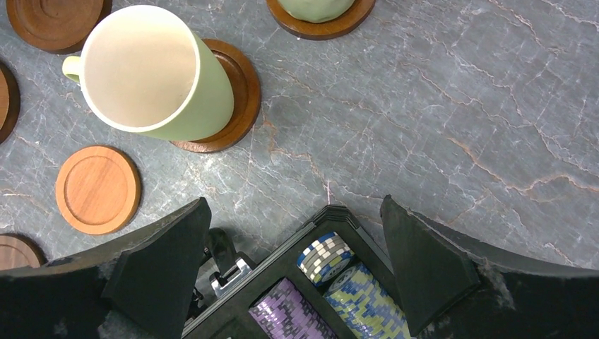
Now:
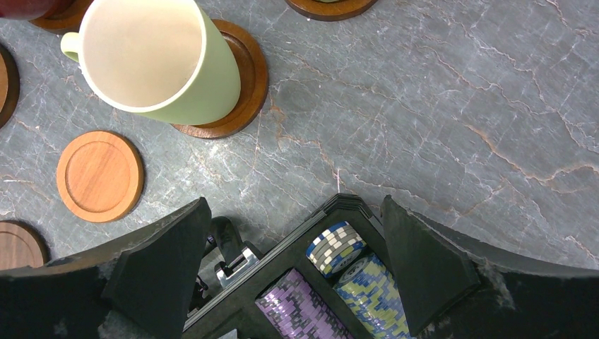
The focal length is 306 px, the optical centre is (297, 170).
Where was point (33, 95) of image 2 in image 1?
[33, 111]
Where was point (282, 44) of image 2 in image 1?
[273, 62]
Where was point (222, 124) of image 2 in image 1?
[216, 139]
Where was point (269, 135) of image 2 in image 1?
[262, 149]
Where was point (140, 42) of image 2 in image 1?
[138, 64]
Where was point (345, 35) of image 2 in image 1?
[333, 53]
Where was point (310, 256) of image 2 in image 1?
[300, 266]
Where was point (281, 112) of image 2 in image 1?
[273, 127]
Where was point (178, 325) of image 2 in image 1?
on the gripper
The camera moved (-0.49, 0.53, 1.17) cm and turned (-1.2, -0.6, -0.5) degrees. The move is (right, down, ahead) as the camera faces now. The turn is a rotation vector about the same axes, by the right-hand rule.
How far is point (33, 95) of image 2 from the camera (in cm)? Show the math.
Same point in image 1: (33, 111)
Lens distortion: small
Without the rotation = (33, 111) rotated by (1.2, 0.6, 0.5) degrees = (38, 103)
Shift in y = 103 − 95 = 8 px, too small to triangulate
Estimated depth ≈ 31.2 cm
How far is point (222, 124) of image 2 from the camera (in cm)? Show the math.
Same point in image 1: (216, 139)
Lens distortion: small
Without the rotation = (216, 139) rotated by (1.2, 0.6, 0.5) degrees = (220, 132)
Shift in y = 132 − 124 = 8 px, too small to triangulate
Estimated depth ≈ 27.7 cm
